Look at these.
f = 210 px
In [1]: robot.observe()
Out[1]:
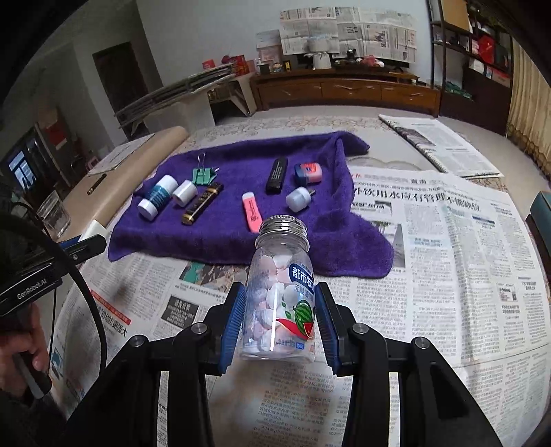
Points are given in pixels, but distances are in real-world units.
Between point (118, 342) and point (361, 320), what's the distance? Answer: 10.4 inches.
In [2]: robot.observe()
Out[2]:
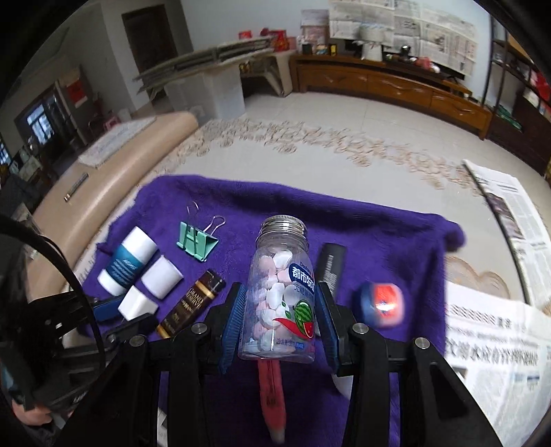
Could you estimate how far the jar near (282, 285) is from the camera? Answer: 3.7 inches.
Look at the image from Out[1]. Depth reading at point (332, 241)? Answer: 6.9 inches.
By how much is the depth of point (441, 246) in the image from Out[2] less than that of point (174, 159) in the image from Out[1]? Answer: 9.2 inches.
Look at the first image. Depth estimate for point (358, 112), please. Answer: 59.3 inches.
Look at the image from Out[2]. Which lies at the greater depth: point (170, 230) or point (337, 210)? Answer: Point (170, 230).
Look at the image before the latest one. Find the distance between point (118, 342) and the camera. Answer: 6.8 inches.
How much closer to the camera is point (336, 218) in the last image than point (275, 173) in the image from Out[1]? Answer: 4.1 inches.
